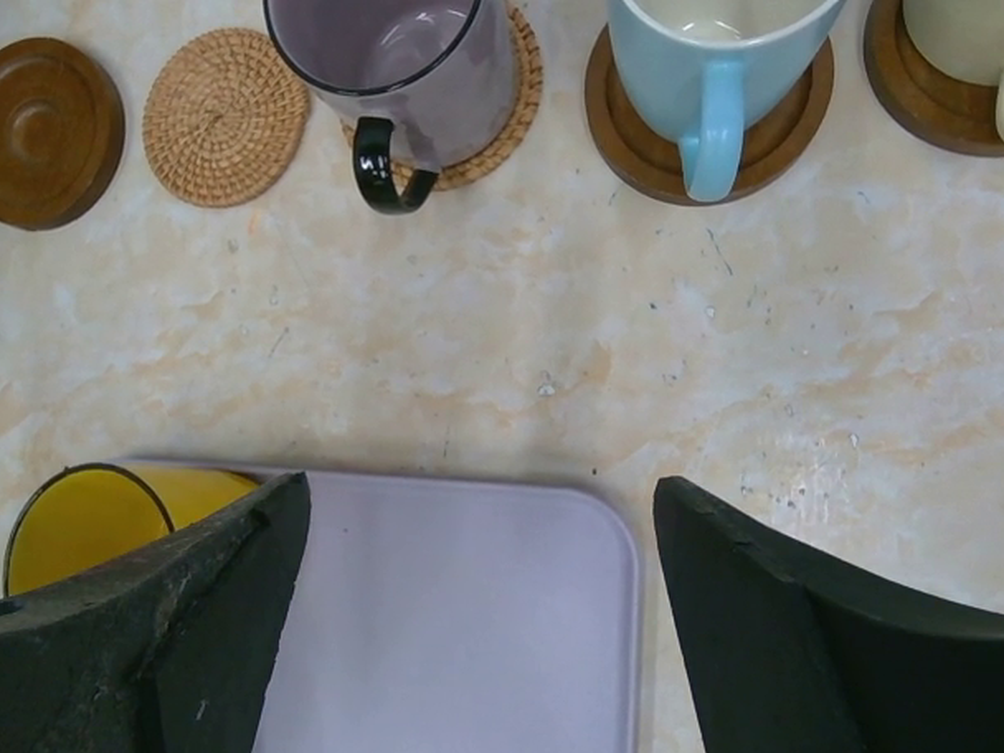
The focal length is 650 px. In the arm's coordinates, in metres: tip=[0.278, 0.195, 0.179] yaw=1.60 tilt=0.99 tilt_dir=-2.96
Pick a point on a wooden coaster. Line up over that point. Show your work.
Wooden coaster: pixel (45, 103)
Where the gripper would land: (564, 476)
Error right in the picture ≈ -0.296 m
Error up in the picture ≈ 0.211 m
Picture right, in the arm's axes = (cos(yaw), sin(yaw)) = (cos(1.60), sin(1.60)) = (-0.029, 1.000)
Picture up, in the arm's axes = (-sin(yaw), cos(yaw)) = (-1.000, -0.029)
Move = error right · picture right + error up · picture up = -0.296 · (-0.029, 1.000) + 0.211 · (-1.000, -0.029) = (-0.202, -0.302) m
New position = tip + move = (0.278, 0.195) + (-0.202, -0.302) = (0.076, -0.107) m
Distance to move = √((-0.202)² + (-0.302)²) = 0.363 m
Lined up before the move (within 0.02 m)? 0.363 ≥ 0.02, so no
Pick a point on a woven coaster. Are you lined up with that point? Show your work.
Woven coaster: pixel (225, 114)
Where the gripper would land: (564, 476)
Error right in the picture ≈ -0.180 m
Error up in the picture ≈ 0.192 m
Picture right, in the arm's axes = (cos(yaw), sin(yaw)) = (cos(1.60), sin(1.60)) = (-0.029, 1.000)
Picture up, in the arm's axes = (-sin(yaw), cos(yaw)) = (-1.000, -0.029)
Move = error right · picture right + error up · picture up = -0.180 · (-0.029, 1.000) + 0.192 · (-1.000, -0.029) = (-0.187, -0.186) m
New position = tip + move = (0.278, 0.195) + (-0.187, -0.186) = (0.091, 0.009) m
Distance to move = √((-0.187)² + (-0.186)²) = 0.264 m
Lined up (within 0.02 m)? 0.264 ≥ 0.02, so no
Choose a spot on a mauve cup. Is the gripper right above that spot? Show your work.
Mauve cup: pixel (445, 91)
Where the gripper would land: (564, 476)
Error right in the picture ≈ -0.036 m
Error up in the picture ≈ 0.148 m
Picture right, in the arm's axes = (cos(yaw), sin(yaw)) = (cos(1.60), sin(1.60)) = (-0.029, 1.000)
Picture up, in the arm's axes = (-sin(yaw), cos(yaw)) = (-1.000, -0.029)
Move = error right · picture right + error up · picture up = -0.036 · (-0.029, 1.000) + 0.148 · (-1.000, -0.029) = (-0.147, -0.040) m
New position = tip + move = (0.278, 0.195) + (-0.147, -0.040) = (0.131, 0.155) m
Distance to move = √((-0.147)² + (-0.040)²) = 0.152 m
Lined up (within 0.02 m)? 0.152 ≥ 0.02, so no
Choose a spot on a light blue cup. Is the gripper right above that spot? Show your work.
Light blue cup: pixel (705, 66)
Where the gripper would land: (564, 476)
Error right in the picture ≈ 0.058 m
Error up in the picture ≈ 0.130 m
Picture right, in the arm's axes = (cos(yaw), sin(yaw)) = (cos(1.60), sin(1.60)) = (-0.029, 1.000)
Picture up, in the arm's axes = (-sin(yaw), cos(yaw)) = (-1.000, -0.029)
Move = error right · picture right + error up · picture up = 0.058 · (-0.029, 1.000) + 0.130 · (-1.000, -0.029) = (-0.132, 0.054) m
New position = tip + move = (0.278, 0.195) + (-0.132, 0.054) = (0.146, 0.249) m
Distance to move = √((-0.132)² + 0.054²) = 0.143 m
Lined up (within 0.02 m)? 0.143 ≥ 0.02, so no
